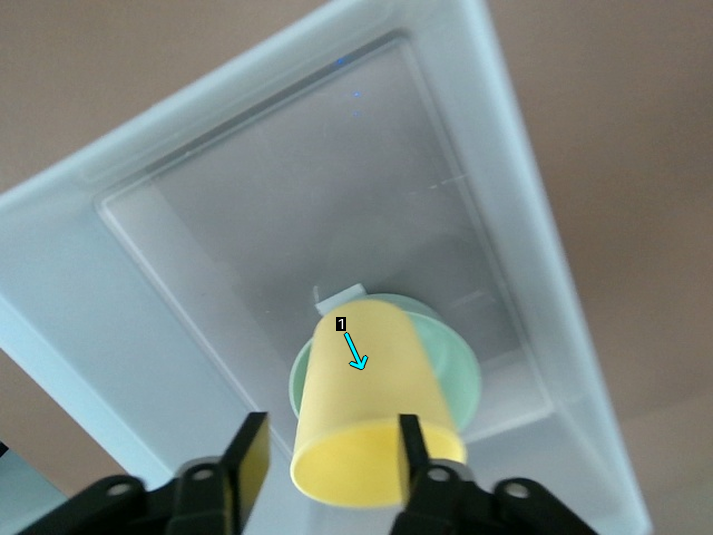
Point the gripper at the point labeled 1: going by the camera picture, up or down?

Up.

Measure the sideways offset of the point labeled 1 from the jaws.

Right 0.4 inches.

